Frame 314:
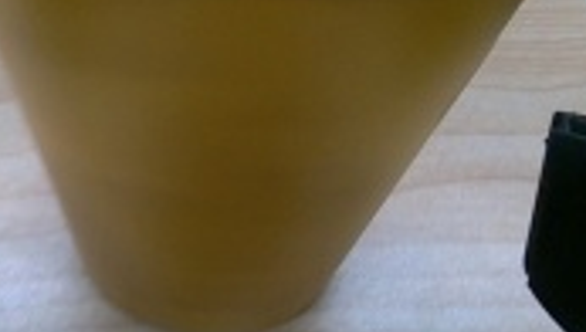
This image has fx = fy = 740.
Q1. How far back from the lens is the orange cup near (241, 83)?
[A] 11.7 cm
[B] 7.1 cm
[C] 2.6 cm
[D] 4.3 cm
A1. B

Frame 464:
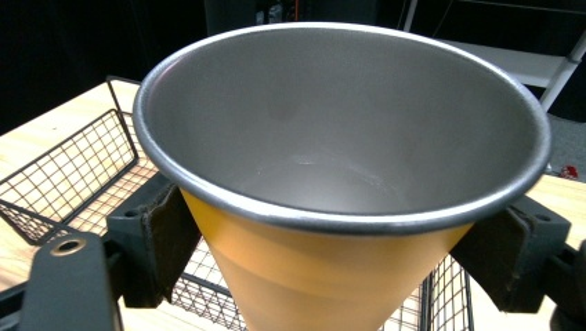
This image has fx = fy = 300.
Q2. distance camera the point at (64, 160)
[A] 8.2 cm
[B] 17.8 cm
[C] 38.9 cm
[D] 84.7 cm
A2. C

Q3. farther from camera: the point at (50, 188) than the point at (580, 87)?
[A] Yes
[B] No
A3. B

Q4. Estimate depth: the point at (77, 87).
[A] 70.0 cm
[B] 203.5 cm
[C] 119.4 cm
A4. C

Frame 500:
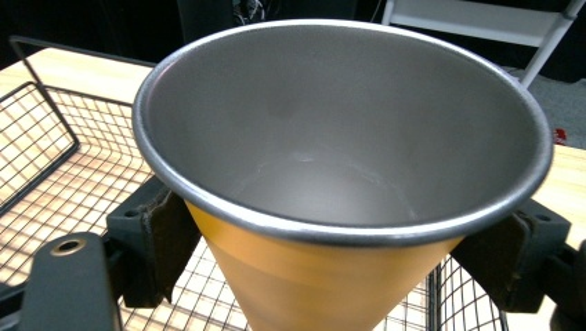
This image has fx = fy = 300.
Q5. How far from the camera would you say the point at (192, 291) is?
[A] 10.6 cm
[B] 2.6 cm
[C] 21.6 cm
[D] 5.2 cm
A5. C

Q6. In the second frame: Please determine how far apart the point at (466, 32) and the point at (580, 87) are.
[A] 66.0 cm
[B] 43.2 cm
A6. A

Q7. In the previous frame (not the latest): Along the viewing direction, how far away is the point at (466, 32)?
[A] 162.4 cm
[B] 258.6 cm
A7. A

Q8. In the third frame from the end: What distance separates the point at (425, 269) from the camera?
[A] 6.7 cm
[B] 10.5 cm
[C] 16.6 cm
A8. C

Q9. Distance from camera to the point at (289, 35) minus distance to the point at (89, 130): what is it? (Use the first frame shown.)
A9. -2.1 cm

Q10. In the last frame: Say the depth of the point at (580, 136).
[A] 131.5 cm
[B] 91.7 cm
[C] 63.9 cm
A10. A

